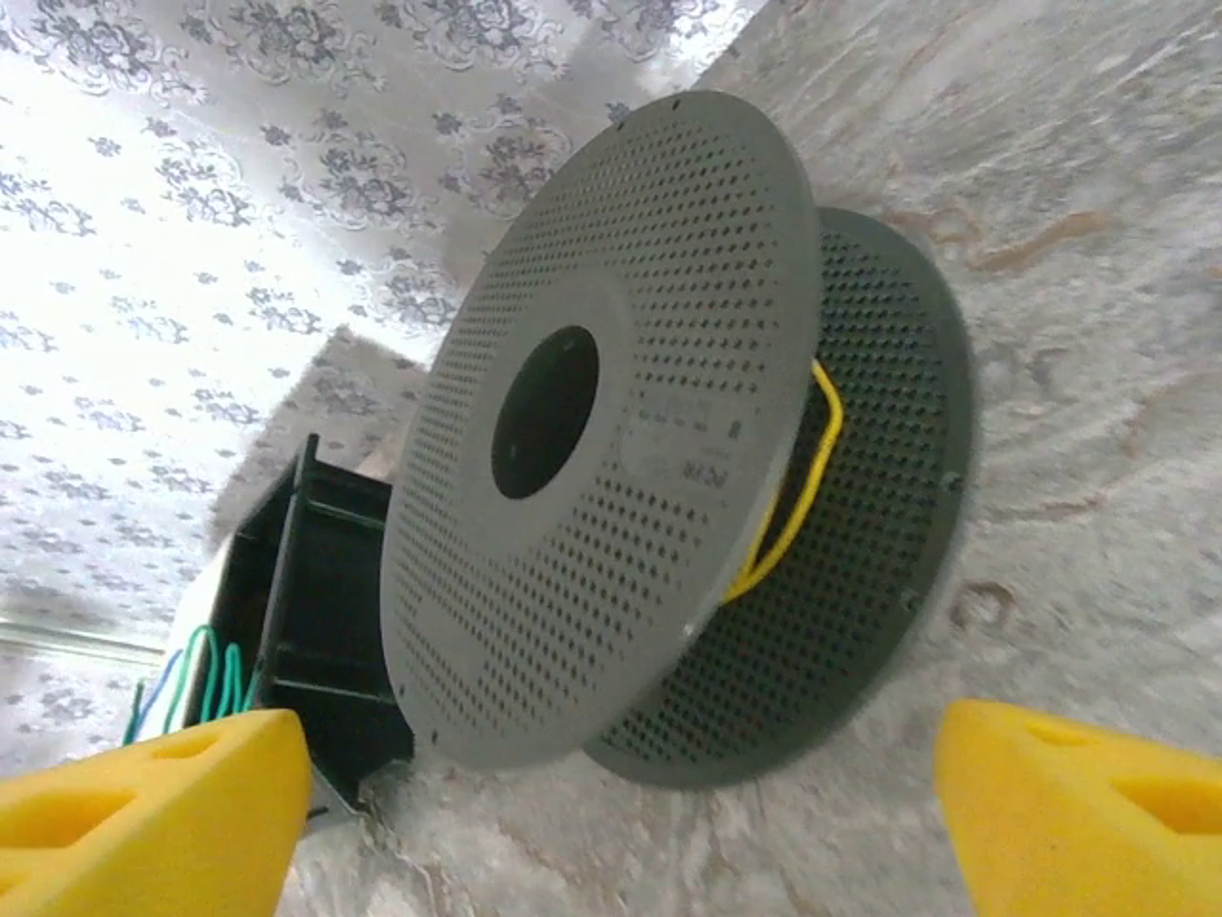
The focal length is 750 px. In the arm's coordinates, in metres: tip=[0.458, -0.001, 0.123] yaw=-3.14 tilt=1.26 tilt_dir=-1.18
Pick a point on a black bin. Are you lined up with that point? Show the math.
Black bin: pixel (327, 633)
Where the gripper would land if lowered vertically: (1015, 828)
Error right in the picture ≈ -0.259 m
Error up in the picture ≈ 0.113 m
Picture right, in the arm's axes = (cos(yaw), sin(yaw)) = (cos(-3.14), sin(-3.14)) = (-1.000, -0.002)
Picture up, in the arm's axes = (-sin(yaw), cos(yaw)) = (0.002, -1.000)
Move = error right × picture right + error up × picture up = -0.259 × (-1.000, -0.002) + 0.113 × (0.002, -1.000) = (0.259, -0.112) m
Goal = tip + move = (0.458, -0.001) + (0.259, -0.112) = (0.717, -0.113) m
Distance to move = √(0.259² + (-0.112)²) = 0.282 m
Lined up (within 0.02 m)? 0.282 ≥ 0.02, so no
